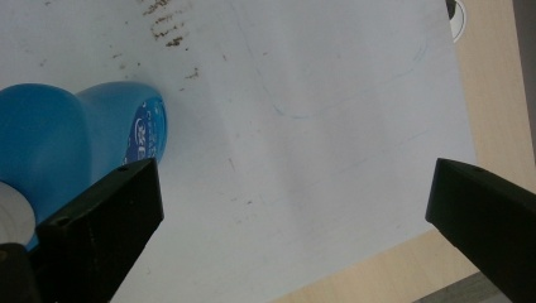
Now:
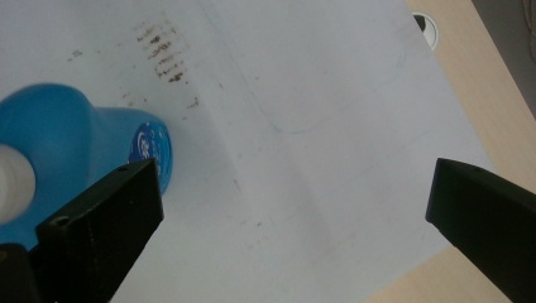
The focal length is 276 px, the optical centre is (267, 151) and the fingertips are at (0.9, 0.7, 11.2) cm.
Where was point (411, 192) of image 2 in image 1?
[398, 186]
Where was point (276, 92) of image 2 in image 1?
[283, 72]
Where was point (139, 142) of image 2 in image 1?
[136, 130]
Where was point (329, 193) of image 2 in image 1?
[321, 180]
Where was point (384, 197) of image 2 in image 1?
[373, 189]
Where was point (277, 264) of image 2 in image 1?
[262, 238]
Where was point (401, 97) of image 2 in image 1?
[410, 92]
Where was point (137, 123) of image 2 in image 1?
[133, 107]
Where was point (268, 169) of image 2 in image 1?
[265, 151]
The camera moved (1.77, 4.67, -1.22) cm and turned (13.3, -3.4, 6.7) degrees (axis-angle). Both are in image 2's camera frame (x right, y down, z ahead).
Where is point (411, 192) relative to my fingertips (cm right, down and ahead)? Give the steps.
Same point in image 1: (398, 186)
Lens distortion: small
Corrected for the turn = (398, 186) rotated by (-13.3, 3.4, -6.7) degrees = (434, 238)
Shift in y = 238 - 192 = 46 px
Pixels from centre = 238 - 151 = 87 px
Depth = (focal length * move down - pixels from centre * move ahead) / shift = (276 * 4.67 - 87 * (-1.22)) / 46 = (1288.92 - (-106.14)) / 46 = 1395.06 / 46 = 30.3 cm
Right of the camera ≈ 15.9 cm
Down from the camera ≈ 4.6 cm
From the fingertips = (right, down, depth) - fingertips = (15.9, 4.6, 30.3) - (0.9, 0.7, 11.2) = (15.0, 3.9, 19.1) cm
Between the fingers? no
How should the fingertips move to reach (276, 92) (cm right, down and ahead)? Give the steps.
Same point in image 1: (283, 72)
Lens distortion: small
Corrected for the turn = (283, 72) rotated by (-13.3, 3.4, -6.7) degrees = (293, 136)
Shift in y = 136 - 92 = 44 px
Pixels from centre = 136 - 151 = -15 px
Depth = (focal length * move down - pixels from centre * move ahead) / shift = (276 * 4.67 - (-15) * (-1.22)) / 44 = (1288.92 - 18.3) / 44 = 1270.62 / 44 = 28.9 cm
Right of the camera = (x - centre x) * depth / focal length = (276 - 267) * 28.9 / 276 = 0.9 cm
Down from the camera = (y - centre y) * depth / focal length = (92 - 151) * 28.9 / 276 = -6.2 cm
From the fingertips = (right, down, depth) - fingertips = (0.9, -6.2, 28.9) - (0.9, 0.7, 11.2) = (0.0, -6.9, 17.7) cm
Between the fingers? no
